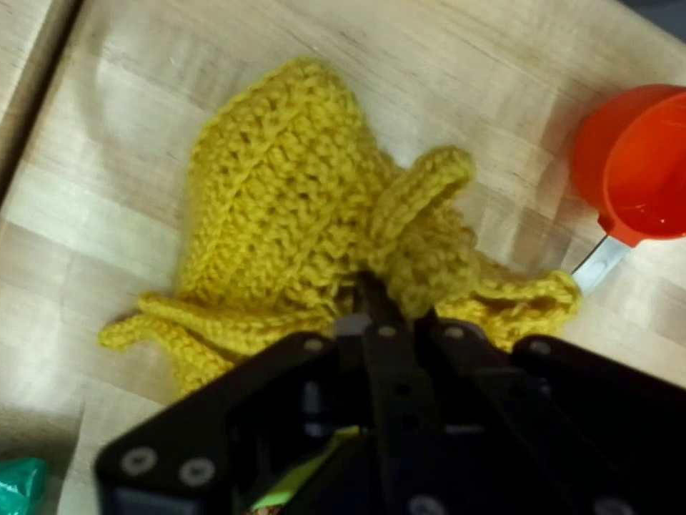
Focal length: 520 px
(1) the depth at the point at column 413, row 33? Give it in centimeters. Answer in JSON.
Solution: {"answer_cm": 23.4}
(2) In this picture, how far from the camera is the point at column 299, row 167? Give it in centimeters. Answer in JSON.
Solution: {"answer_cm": 18.9}
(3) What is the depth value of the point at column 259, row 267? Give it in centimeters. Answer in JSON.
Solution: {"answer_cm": 19.3}
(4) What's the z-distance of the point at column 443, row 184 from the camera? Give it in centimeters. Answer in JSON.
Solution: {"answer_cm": 17.5}
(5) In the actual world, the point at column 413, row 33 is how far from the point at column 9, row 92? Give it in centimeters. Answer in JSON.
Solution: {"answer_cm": 17.3}
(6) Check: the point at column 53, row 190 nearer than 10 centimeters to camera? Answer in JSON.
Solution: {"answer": false}
